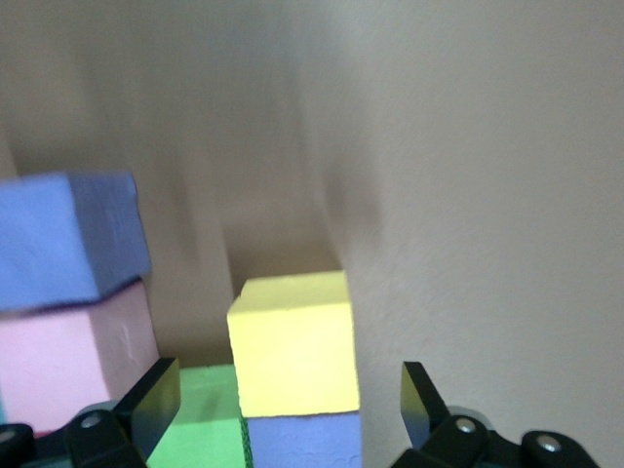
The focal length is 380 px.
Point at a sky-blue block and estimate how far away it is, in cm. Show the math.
Position in the image: (72, 236)
Edges: (61, 173), (77, 302)
Apparent size = sqrt((77 - 61)**2 + (302 - 173)**2) = 130 px
Actual size ~ 6.2 cm
Distance from the camera = focal length * actual size / apparent size = 380 * 6.2 / 130 = 18.1 cm
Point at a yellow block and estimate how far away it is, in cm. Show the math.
Position in the image: (289, 322)
Edges: (233, 351), (353, 340)
Apparent size = sqrt((353 - 233)**2 + (351 - 340)**2) = 121 px
Actual size ~ 5.6 cm
Distance from the camera = focal length * actual size / apparent size = 380 * 5.6 / 121 = 17.6 cm
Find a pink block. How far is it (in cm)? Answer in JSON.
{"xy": [70, 358], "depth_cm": 19.0}
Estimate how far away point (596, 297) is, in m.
0.237
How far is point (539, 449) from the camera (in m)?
0.094
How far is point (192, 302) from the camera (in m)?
0.245
